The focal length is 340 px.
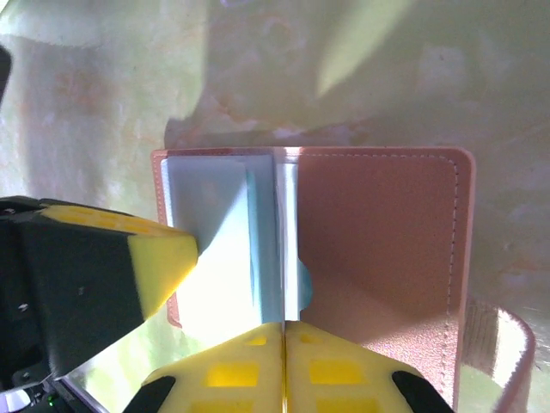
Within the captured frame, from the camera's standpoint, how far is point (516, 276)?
98 millimetres

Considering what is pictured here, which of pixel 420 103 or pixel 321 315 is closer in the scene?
pixel 420 103

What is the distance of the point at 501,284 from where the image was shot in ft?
0.33

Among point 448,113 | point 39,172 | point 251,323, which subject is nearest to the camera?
point 448,113

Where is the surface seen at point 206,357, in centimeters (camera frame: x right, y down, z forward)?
(-1.5, 3.2, 7.1)

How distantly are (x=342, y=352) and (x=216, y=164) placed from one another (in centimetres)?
9.6

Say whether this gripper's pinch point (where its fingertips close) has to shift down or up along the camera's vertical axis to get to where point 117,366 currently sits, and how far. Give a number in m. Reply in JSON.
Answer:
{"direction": "down", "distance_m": 0.101}

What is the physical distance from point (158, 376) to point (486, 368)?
10.3cm

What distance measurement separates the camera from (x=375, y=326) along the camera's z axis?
125 millimetres

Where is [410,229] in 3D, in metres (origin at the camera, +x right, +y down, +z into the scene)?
(0.044, 0.007, 0.112)

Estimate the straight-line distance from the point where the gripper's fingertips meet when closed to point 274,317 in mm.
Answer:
54

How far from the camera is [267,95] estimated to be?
0.453 feet

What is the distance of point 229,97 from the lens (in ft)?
0.49

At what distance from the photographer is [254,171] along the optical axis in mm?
131

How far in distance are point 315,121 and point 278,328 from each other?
0.08m

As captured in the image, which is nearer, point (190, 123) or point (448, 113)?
point (448, 113)

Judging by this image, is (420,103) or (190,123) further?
(190,123)

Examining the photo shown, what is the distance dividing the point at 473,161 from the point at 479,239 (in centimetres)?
2.4

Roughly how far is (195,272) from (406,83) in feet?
0.42

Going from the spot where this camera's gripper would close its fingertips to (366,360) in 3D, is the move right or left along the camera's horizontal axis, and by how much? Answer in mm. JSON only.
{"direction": "right", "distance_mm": 17}

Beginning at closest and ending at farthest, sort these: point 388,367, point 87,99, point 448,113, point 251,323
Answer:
point 388,367
point 448,113
point 251,323
point 87,99

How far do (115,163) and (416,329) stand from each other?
20.0 centimetres

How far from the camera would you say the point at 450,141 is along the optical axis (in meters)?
0.10

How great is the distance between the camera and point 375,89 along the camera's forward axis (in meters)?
0.11

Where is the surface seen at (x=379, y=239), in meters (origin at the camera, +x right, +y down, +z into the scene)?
(0.036, 0.011, 0.118)

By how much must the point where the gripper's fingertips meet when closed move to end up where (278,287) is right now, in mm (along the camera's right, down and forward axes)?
(-1, -2, 49)

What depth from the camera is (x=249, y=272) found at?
0.14m
